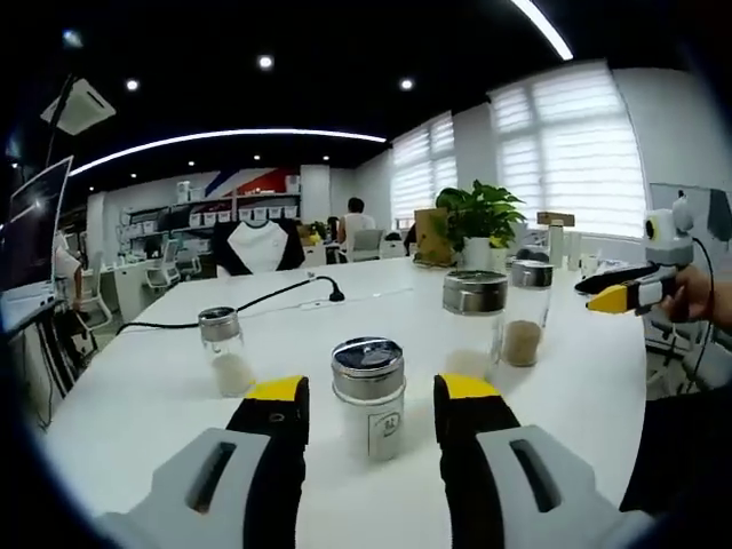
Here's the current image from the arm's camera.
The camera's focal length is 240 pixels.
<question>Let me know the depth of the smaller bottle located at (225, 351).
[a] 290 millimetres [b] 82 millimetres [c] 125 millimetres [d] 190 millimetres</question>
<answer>d</answer>
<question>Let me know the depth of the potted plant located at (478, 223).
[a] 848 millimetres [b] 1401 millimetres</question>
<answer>a</answer>
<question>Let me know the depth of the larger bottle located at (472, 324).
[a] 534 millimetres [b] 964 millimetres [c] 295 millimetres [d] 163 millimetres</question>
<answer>d</answer>
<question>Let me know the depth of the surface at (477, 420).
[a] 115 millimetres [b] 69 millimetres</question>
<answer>b</answer>
